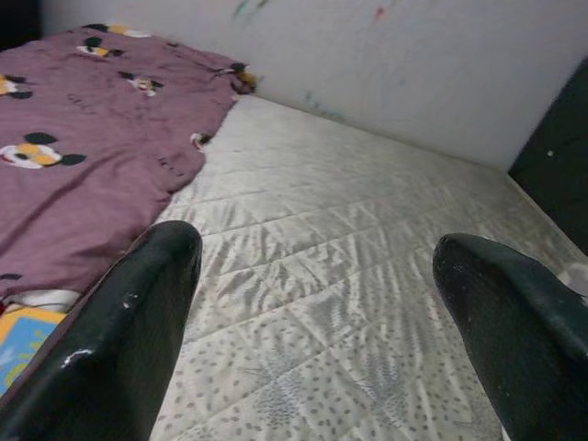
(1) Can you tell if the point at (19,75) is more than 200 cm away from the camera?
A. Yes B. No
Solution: B.
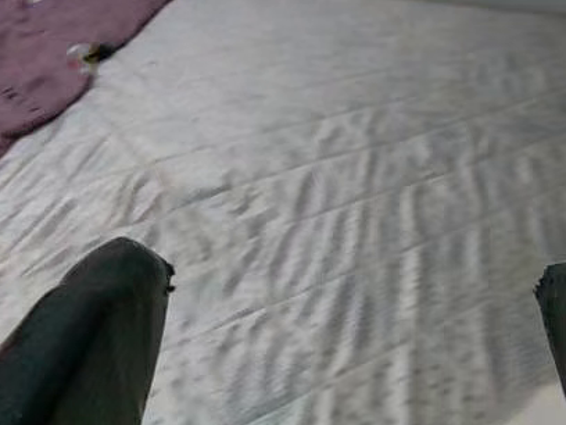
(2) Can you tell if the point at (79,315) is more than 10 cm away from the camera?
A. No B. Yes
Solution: A.
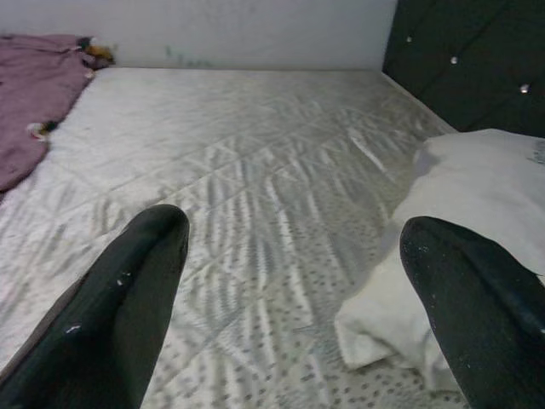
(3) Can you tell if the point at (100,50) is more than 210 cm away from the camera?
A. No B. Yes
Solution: A.
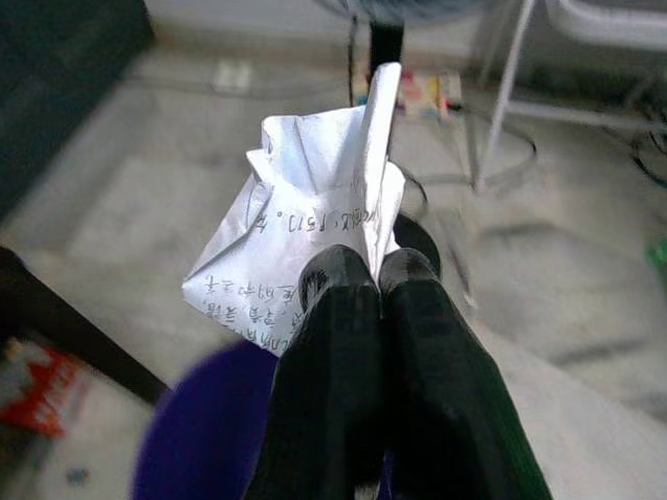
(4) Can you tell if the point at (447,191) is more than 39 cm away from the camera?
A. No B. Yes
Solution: B.
